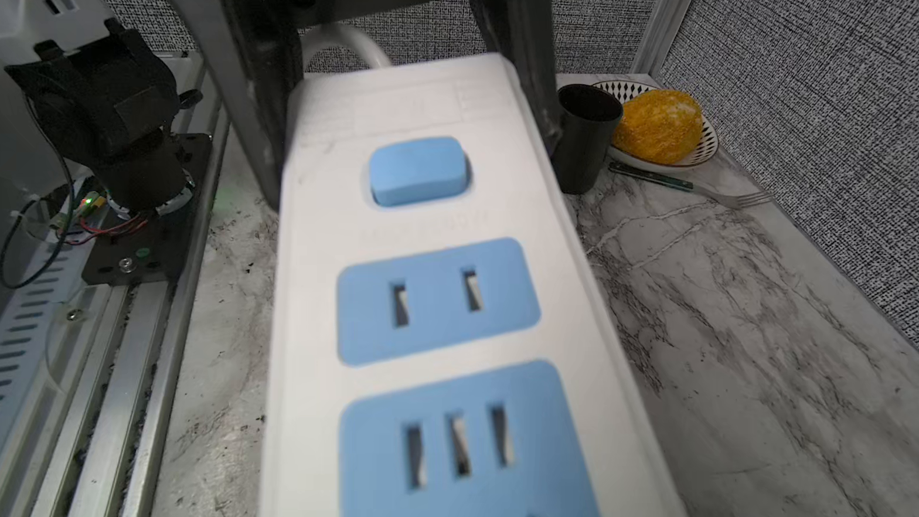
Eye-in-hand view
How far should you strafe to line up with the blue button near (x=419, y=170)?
16 millimeters to the left

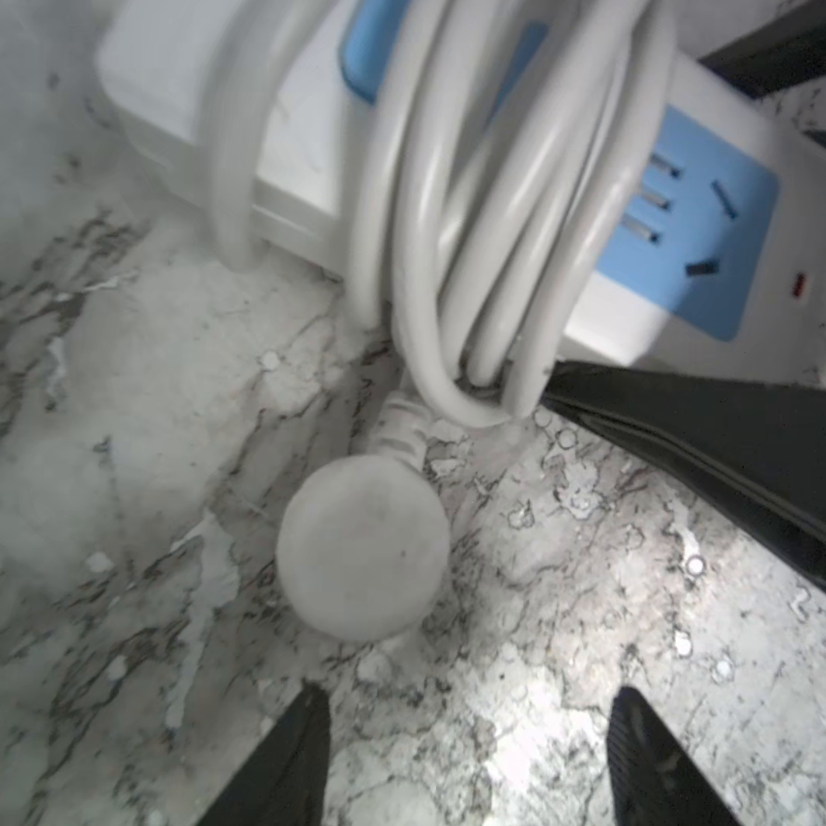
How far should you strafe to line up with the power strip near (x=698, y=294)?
44 millimeters to the right

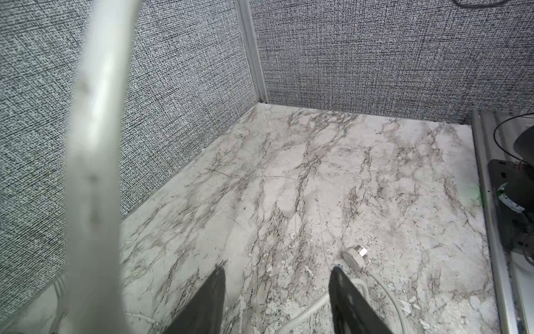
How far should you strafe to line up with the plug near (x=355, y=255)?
126 millimeters to the right

